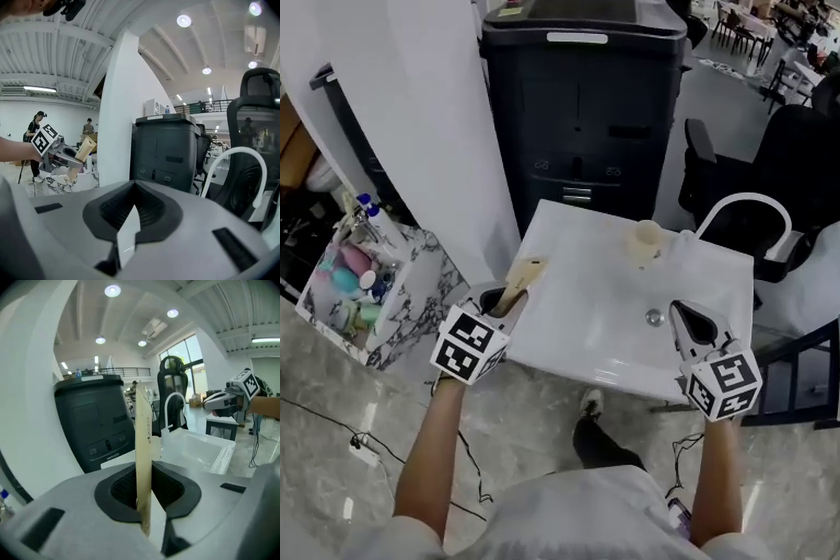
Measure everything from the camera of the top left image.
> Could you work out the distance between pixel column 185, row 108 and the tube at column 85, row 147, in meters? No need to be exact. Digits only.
6.14
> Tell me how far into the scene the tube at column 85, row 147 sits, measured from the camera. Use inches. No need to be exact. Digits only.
10
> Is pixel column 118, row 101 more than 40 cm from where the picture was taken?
Yes.
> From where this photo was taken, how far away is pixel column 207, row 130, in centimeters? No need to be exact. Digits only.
415
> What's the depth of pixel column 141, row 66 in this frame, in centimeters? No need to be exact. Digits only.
196
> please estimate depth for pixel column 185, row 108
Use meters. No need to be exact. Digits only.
5.04
